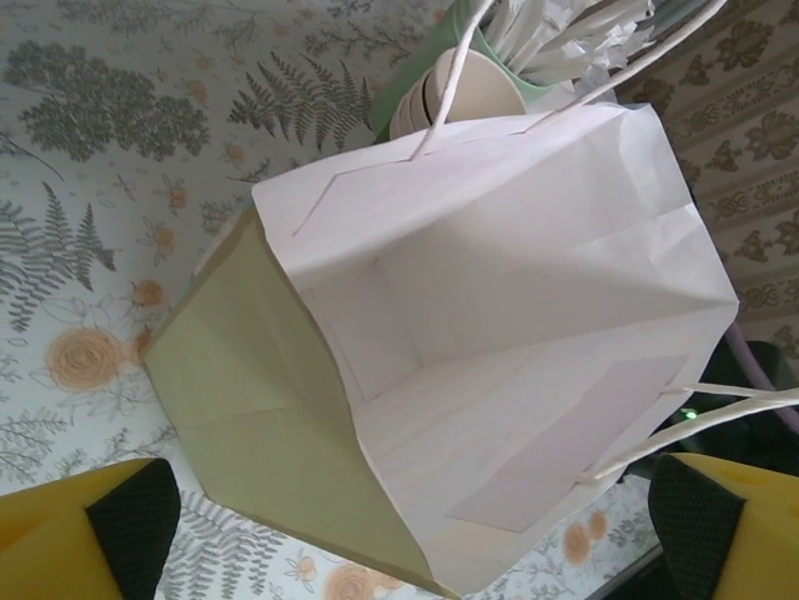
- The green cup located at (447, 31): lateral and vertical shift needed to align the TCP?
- Correction is 3.2 centimetres to the right and 9.6 centimetres up.
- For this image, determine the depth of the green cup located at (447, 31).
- Somewhere near 38.5 centimetres.
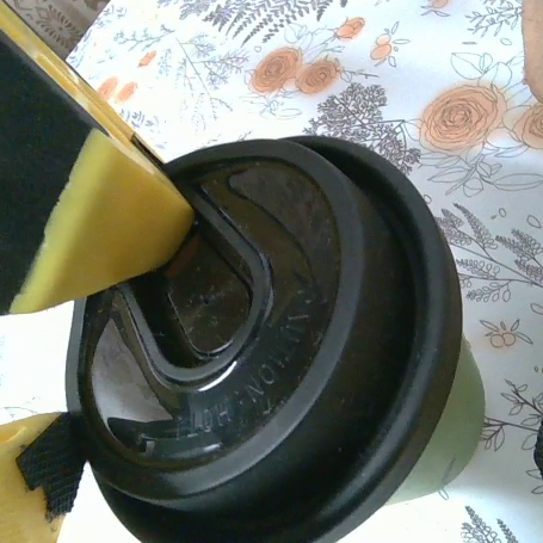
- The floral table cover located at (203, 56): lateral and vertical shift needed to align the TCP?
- Correction is 8.3 centimetres to the left and 5.9 centimetres up.
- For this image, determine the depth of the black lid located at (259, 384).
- Somewhere near 8.0 centimetres.
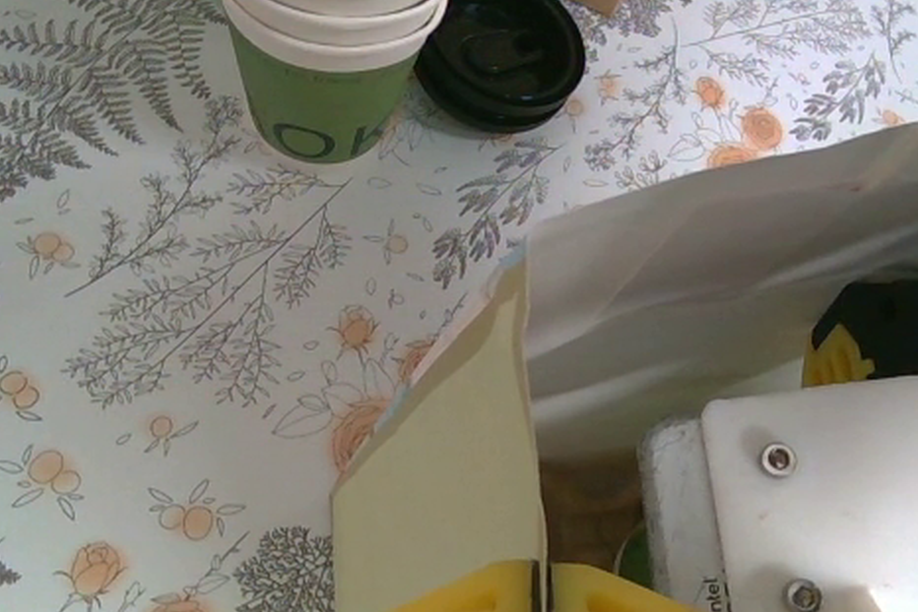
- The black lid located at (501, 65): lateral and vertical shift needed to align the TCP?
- Correction is 1.6 centimetres to the left and 1.8 centimetres up.
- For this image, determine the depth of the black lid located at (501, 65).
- Somewhere near 39.9 centimetres.
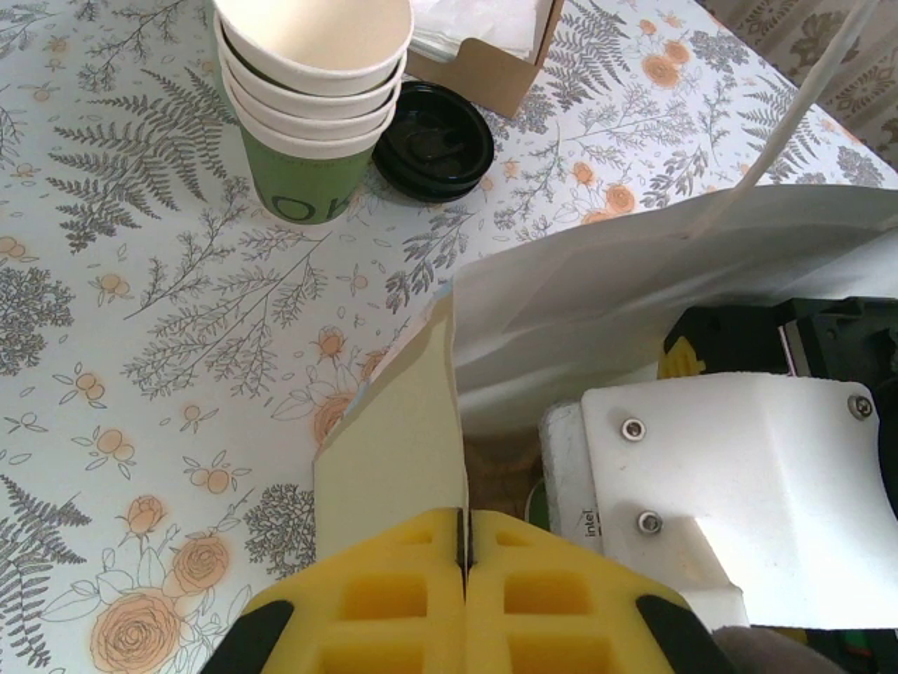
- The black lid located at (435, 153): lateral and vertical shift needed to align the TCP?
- Correction is 1.6 centimetres to the left and 1.8 centimetres up.
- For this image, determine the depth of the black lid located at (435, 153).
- Somewhere near 40.0 centimetres.
